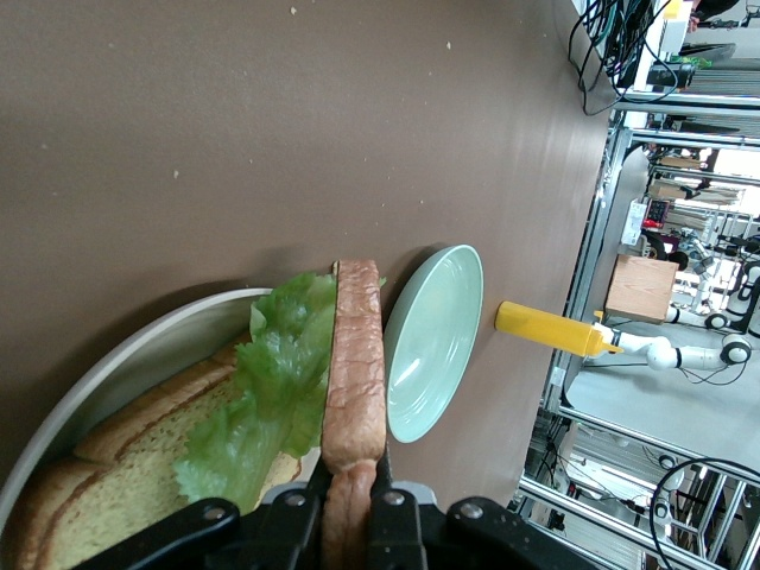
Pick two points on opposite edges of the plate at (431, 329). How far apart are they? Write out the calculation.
True size ~ 18.8 cm
Edge pixels: (399, 440), (456, 246)
Size in the image = sqrt((456 - 399)**2 + (440 - 246)**2) = 202 px
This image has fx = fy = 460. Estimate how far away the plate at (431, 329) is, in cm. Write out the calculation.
Depth = focal length * true size / size in the image = 460 * 18.8 / 202 = 42.8 cm
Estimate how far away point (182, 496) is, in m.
0.215
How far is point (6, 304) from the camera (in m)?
0.155
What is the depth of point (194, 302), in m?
0.215
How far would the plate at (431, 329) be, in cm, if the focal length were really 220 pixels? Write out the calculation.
Depth = focal length * true size / size in the image = 220 * 18.8 / 202 = 20.5 cm
